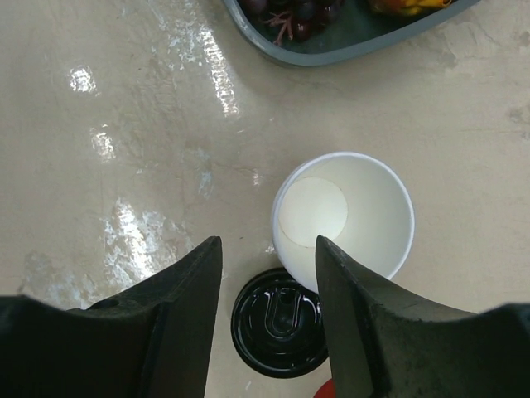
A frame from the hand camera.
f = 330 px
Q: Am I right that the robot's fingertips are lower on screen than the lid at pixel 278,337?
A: no
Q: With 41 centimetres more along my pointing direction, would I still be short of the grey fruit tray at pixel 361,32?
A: no
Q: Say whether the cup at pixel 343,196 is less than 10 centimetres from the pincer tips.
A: no
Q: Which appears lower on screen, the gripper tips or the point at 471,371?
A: the point at 471,371
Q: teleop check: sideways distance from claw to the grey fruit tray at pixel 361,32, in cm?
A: 8.2 centimetres to the right
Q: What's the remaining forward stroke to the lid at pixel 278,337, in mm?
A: 11 millimetres
